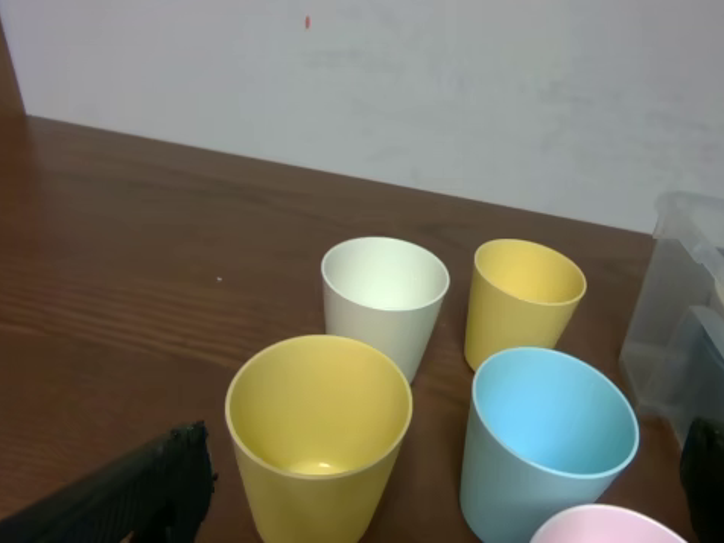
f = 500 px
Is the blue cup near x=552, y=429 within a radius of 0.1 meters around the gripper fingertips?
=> No
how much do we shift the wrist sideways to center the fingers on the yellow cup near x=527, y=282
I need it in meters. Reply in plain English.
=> The lateral move that lines the hand up with the yellow cup near x=527, y=282 is 0.066 meters right.
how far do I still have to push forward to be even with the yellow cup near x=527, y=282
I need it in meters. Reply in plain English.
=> Along where the gripper points, the separation between its tips and the yellow cup near x=527, y=282 is 0.248 meters.
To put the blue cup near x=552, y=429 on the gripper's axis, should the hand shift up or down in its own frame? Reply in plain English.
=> To aim directly at the blue cup near x=552, y=429, the end effector must shift, in its own frame, down.
